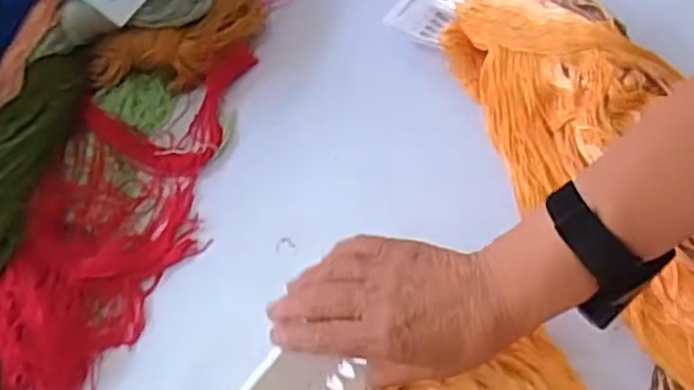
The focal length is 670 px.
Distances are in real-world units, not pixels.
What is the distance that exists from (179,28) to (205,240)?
19.1 centimetres

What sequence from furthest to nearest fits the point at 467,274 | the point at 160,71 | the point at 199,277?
the point at 160,71 → the point at 199,277 → the point at 467,274

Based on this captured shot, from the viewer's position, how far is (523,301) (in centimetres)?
38.2

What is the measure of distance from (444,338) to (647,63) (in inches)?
11.42

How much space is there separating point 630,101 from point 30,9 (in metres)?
0.494

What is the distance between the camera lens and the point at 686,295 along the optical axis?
0.465m

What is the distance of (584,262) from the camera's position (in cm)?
36.8

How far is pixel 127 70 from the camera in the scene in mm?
627

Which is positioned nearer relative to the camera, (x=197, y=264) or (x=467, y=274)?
(x=467, y=274)

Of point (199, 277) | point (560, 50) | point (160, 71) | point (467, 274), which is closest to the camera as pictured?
point (467, 274)

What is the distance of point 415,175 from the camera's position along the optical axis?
603 mm

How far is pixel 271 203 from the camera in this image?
0.595 meters

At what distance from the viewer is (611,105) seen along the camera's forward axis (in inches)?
20.01

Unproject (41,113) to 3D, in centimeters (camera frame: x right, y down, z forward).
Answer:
(-24.7, -7.0, 58.2)

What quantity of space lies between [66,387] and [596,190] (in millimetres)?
425

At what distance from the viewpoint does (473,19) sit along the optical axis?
0.564 metres

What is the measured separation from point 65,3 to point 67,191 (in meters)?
0.155

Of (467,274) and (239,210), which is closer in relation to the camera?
(467,274)

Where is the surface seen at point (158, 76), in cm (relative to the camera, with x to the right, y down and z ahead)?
(-17.1, -11.3, 63.8)

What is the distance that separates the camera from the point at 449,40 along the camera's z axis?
57.9 cm

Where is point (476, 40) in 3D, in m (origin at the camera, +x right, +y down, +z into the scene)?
(0.115, -0.136, 0.567)

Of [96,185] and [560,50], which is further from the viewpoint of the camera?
[96,185]

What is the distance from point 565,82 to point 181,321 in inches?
14.32
